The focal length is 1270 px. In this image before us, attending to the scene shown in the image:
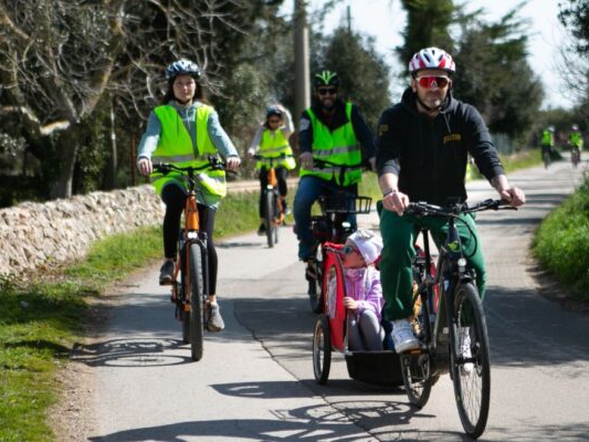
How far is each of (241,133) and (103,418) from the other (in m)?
24.9

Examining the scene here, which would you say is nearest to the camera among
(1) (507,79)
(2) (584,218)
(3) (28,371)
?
(3) (28,371)

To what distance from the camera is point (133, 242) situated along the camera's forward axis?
16.4 m

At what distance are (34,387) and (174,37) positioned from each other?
1516cm

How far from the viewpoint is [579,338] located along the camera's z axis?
30.8 feet

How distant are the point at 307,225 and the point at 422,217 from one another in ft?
13.6

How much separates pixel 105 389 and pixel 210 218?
77.4 inches

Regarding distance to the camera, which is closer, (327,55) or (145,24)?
(145,24)

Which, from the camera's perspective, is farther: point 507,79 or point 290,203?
point 507,79

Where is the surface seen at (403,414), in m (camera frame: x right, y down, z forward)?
(0.58, 1.03, 6.75)

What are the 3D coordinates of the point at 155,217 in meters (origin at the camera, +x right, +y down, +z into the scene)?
(-2.15, -0.06, 19.63)

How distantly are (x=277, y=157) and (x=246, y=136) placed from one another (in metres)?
13.9

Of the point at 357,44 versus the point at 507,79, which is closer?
the point at 357,44

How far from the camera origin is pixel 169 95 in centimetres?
946

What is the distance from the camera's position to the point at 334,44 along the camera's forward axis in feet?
136

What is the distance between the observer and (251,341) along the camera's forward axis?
946cm

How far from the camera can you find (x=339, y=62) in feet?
136

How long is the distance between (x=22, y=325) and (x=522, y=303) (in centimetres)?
445

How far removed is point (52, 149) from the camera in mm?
22754

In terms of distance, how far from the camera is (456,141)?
6764 mm

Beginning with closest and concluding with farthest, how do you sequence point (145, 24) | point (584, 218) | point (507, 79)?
point (584, 218) < point (145, 24) < point (507, 79)

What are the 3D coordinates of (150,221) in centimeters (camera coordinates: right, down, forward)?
(-219, 1, 1935)

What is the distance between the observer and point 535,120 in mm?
67304
